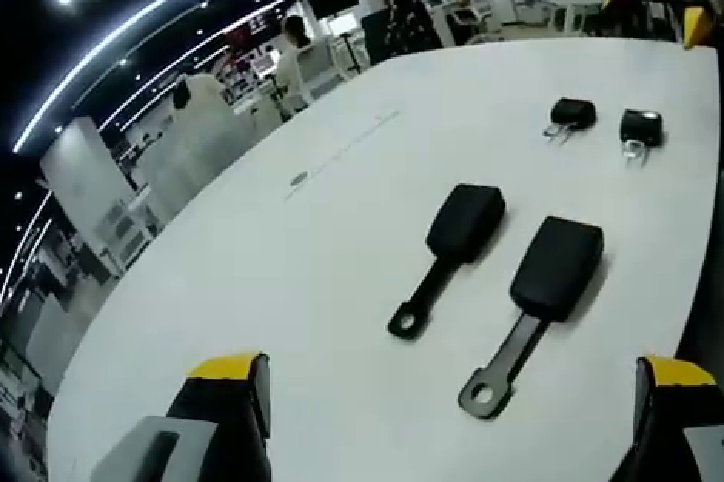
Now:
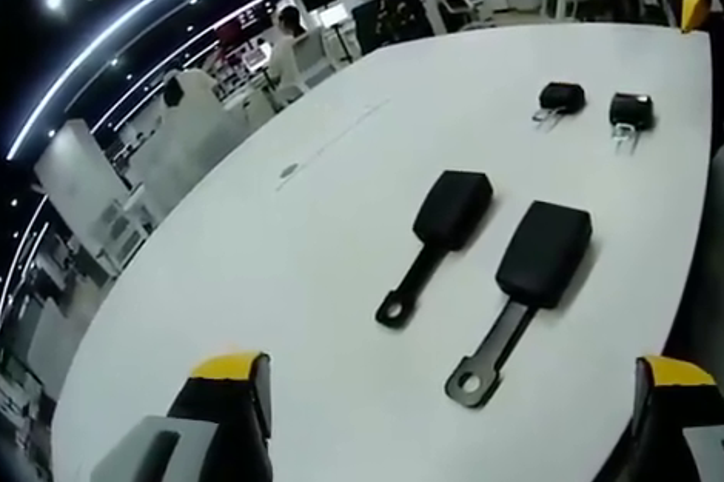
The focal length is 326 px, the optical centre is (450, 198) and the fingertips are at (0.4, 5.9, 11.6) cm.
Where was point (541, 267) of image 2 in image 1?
[554, 281]
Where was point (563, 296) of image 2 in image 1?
[574, 310]
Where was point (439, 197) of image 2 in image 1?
[453, 211]
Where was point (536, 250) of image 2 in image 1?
[549, 264]
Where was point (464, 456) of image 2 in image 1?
[475, 466]
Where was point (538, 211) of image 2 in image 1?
[551, 226]
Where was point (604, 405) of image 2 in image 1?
[613, 417]
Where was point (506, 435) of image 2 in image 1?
[517, 445]
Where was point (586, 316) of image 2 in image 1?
[597, 329]
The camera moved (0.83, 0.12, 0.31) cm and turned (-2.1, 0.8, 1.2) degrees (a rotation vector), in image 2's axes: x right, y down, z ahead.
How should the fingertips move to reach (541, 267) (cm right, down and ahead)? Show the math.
Match in image 1: (554, 281)
Lens distortion: small
With the camera's turn undone = (554, 281) rotated by (2.1, -0.8, -1.2) degrees = (550, 266)
Shift in x = 550 - 541 = 9 px, too small to triangulate
Estimated depth: about 21.0 cm
Right of the camera: about 6.1 cm
Down from the camera: about 4.7 cm
From the fingertips = (right, down, depth) - fingertips = (6.1, 4.7, 21.0) - (0.4, 5.9, 11.6) = (5.7, -1.2, 9.4) cm
Between the fingers? no
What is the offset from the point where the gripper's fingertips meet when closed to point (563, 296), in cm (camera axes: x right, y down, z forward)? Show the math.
Match in image 1: (574, 310)
Lens distortion: too large to triangulate
Estimated depth: about 21.7 cm
Right of the camera: about 8.1 cm
Down from the camera: about 7.0 cm
From the fingertips = (right, down, depth) - fingertips = (8.1, 7.0, 21.7) - (0.4, 5.9, 11.6) = (7.7, 1.1, 10.1) cm
Between the fingers? no
